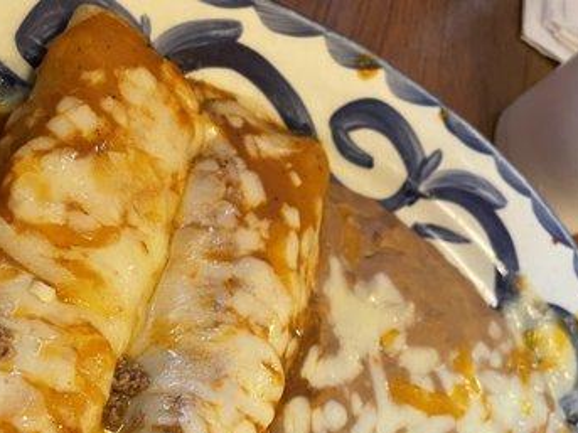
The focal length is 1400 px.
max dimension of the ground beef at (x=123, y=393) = 1.9 centimeters
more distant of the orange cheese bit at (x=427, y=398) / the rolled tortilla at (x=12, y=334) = the orange cheese bit
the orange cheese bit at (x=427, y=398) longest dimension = 2.3 centimeters
